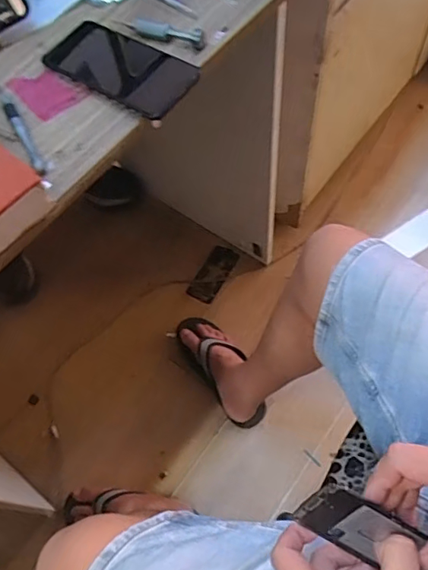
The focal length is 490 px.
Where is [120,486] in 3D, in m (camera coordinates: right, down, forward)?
(-0.189, 0.407, 0.996)

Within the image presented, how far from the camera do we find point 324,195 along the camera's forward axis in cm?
127.7

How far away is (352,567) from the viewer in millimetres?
393

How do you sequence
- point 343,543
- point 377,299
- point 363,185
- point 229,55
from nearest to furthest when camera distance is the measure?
point 343,543, point 377,299, point 229,55, point 363,185

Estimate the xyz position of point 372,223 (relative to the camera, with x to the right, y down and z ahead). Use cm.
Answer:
(42.7, -16.4, 133.1)

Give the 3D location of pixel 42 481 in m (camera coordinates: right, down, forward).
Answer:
(-0.355, 0.408, 1.020)

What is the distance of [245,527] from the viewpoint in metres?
0.498

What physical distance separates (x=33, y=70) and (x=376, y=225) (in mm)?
1037

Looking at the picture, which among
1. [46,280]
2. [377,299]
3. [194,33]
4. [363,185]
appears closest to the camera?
[194,33]

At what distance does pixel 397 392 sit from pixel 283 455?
1.950ft

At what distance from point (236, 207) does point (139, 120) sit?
66.6 cm

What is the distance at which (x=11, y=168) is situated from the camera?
1.282 feet

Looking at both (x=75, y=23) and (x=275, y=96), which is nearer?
(x=75, y=23)

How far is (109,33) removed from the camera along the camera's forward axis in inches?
19.98

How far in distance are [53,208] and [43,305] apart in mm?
816

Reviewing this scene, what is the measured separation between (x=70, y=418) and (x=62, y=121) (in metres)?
0.774

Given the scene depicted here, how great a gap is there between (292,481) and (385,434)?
532mm

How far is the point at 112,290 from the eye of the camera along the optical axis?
47.38 inches

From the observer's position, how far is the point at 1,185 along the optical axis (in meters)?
0.382

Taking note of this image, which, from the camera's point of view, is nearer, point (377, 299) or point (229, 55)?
point (377, 299)

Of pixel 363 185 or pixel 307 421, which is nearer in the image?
pixel 307 421

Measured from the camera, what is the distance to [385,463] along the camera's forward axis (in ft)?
1.137

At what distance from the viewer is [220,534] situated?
487mm
